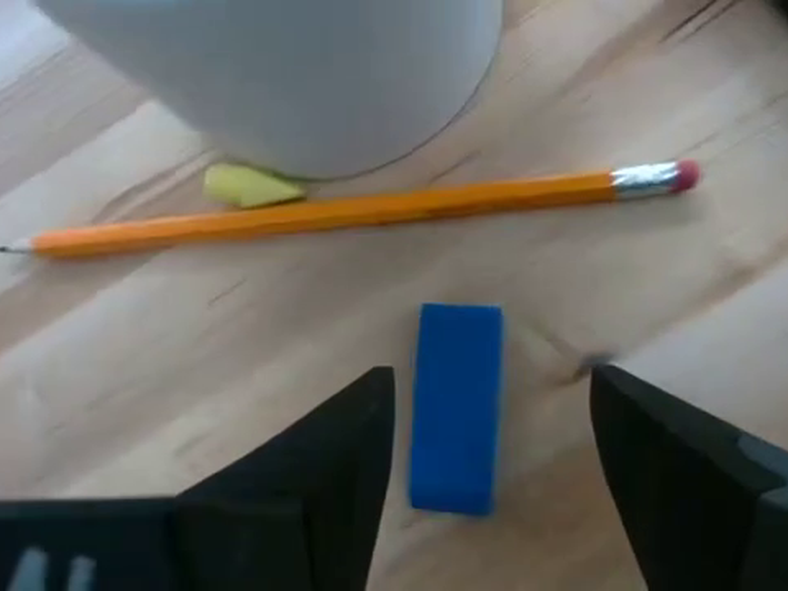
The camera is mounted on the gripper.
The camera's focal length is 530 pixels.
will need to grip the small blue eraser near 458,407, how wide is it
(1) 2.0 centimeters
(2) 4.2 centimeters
(1) 2.0 centimeters
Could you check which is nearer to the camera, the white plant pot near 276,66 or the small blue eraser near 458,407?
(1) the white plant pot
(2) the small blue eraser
(1) the white plant pot
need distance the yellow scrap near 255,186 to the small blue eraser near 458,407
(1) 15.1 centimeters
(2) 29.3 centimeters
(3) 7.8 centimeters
(3) 7.8 centimeters
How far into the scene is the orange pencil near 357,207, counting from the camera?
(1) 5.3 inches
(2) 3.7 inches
(1) 5.3 inches
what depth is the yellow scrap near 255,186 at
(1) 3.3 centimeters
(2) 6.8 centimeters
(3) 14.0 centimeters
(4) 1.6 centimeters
(3) 14.0 centimeters
